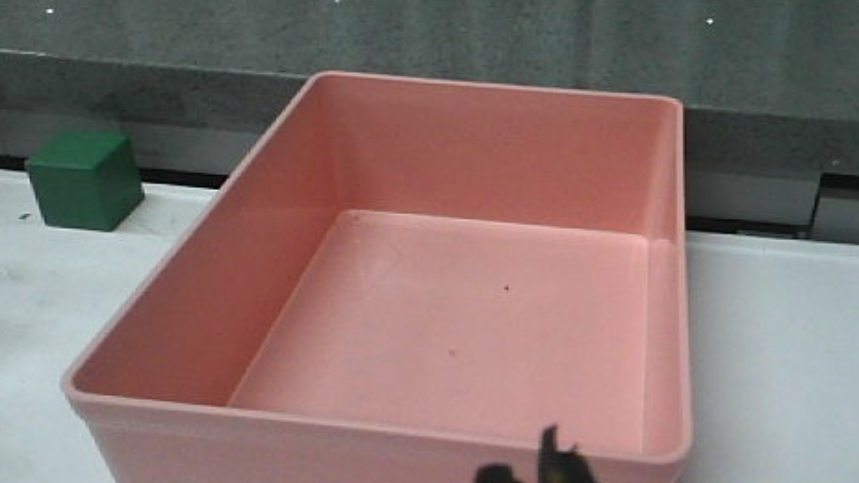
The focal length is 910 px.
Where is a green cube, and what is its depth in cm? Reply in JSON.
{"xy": [84, 173], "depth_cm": 59.7}
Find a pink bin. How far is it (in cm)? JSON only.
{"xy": [435, 274], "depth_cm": 58.5}
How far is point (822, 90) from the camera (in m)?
0.617
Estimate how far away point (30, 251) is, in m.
0.602
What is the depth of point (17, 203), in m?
0.651
